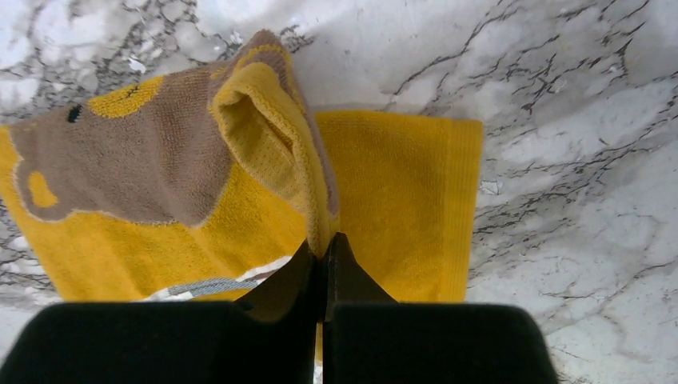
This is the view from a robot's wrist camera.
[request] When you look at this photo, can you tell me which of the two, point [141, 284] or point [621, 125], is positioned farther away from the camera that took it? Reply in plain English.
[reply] When point [141, 284] and point [621, 125] are compared by camera distance, the farther is point [141, 284].
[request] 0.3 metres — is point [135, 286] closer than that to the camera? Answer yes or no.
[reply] Yes
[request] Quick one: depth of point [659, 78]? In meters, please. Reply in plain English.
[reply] Point [659, 78] sits 0.152 metres from the camera.
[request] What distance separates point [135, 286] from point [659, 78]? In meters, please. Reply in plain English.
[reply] Going straight from point [135, 286] to point [659, 78] covers 0.302 metres.
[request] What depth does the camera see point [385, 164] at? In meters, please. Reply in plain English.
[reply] Seen from the camera, point [385, 164] lies at a depth of 0.179 metres.
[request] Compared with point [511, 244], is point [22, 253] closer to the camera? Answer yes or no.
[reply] No
